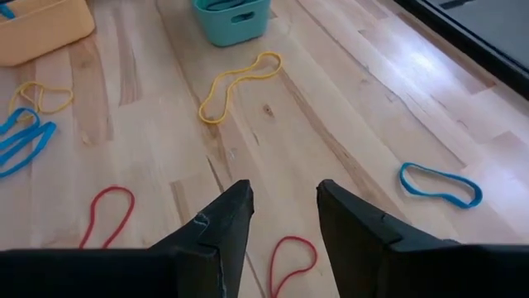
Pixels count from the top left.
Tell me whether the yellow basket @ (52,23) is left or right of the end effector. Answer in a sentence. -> Aligning the TCP with the yellow basket @ (52,23) requires a shift to the left.
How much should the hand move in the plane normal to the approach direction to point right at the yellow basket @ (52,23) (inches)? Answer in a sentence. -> In the gripper's own frame, pointing the fingers straight at the yellow basket @ (52,23) calls for a shift of 11.7 inches left and 3.4 inches up.
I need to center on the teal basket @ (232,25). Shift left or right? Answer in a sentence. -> Relative to my fingers, the teal basket @ (232,25) is on my left.
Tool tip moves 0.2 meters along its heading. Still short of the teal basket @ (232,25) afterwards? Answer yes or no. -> Yes
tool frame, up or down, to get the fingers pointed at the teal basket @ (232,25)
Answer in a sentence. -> For pointing at the teal basket @ (232,25), the required vertical shift in the tool frame is up.
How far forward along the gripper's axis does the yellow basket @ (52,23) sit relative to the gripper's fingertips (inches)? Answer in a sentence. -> The approach depth from the fingertips to the yellow basket @ (52,23) is about 11.9 inches.
